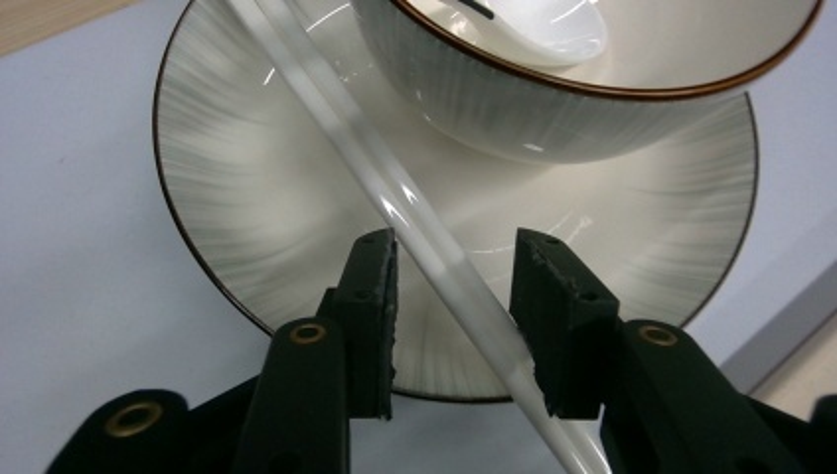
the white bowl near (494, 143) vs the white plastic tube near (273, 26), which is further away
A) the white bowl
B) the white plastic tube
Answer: B)
